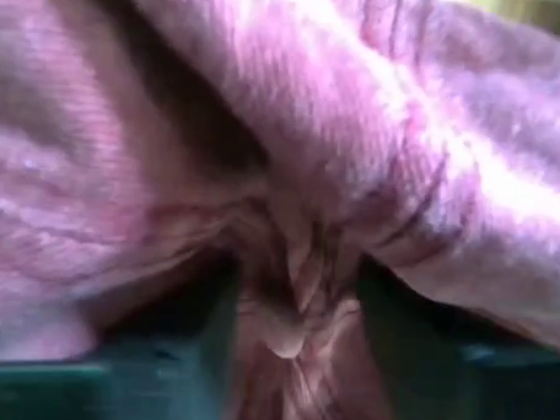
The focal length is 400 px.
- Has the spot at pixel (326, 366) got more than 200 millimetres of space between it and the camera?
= No.
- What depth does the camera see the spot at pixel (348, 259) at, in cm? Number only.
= 9.6
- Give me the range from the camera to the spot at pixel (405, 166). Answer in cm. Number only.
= 6.8
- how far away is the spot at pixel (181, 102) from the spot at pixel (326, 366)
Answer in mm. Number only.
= 79
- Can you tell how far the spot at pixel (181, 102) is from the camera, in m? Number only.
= 0.075
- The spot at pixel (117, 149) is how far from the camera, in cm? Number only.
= 7.1
